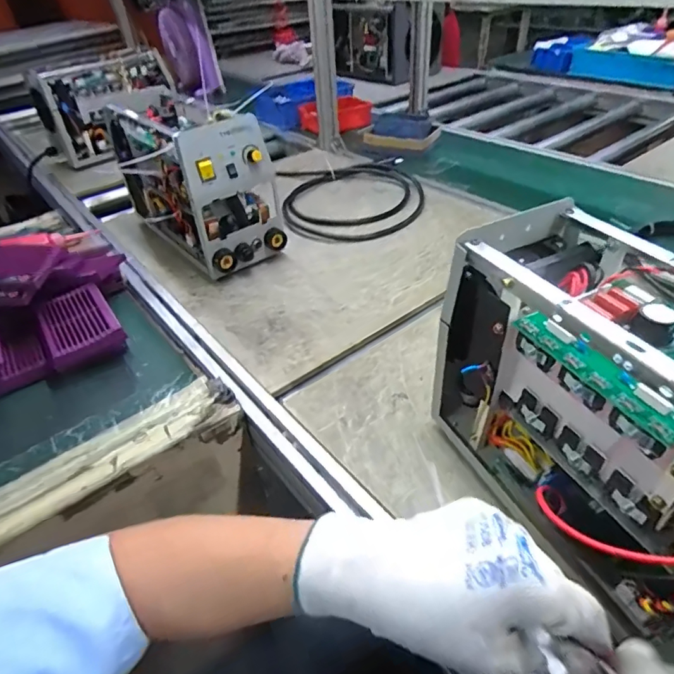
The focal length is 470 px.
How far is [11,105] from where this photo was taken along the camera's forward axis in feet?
6.178

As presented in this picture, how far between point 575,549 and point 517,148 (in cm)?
107.5

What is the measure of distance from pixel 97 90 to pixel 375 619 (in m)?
1.400

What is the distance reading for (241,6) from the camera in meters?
2.033

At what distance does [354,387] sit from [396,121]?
90.6cm

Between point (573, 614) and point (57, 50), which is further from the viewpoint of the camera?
point (57, 50)

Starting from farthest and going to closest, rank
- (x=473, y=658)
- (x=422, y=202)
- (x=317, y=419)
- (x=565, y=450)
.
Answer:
1. (x=422, y=202)
2. (x=317, y=419)
3. (x=565, y=450)
4. (x=473, y=658)

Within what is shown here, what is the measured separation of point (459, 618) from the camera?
0.216 meters

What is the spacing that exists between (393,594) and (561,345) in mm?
221

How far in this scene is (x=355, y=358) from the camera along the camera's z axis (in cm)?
65.1

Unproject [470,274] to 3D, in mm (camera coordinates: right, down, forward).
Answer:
(120, -56, 423)

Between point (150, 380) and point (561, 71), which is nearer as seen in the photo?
point (150, 380)

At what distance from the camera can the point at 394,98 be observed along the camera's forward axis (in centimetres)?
164.3

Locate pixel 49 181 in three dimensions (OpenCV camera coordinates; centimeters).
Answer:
(-77.9, -42.0, 127.5)

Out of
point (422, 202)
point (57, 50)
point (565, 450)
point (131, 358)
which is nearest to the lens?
point (565, 450)

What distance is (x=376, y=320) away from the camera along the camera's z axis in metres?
0.708

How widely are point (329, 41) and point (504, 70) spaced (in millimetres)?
1066

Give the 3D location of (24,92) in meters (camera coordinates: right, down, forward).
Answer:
(-1.202, -0.939, 1.812)

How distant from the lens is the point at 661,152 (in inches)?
46.44

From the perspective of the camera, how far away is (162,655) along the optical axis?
68.5 centimetres

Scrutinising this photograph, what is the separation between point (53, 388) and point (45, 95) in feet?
2.994

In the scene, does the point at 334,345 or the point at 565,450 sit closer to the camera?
the point at 565,450

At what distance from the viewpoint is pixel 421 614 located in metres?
0.223
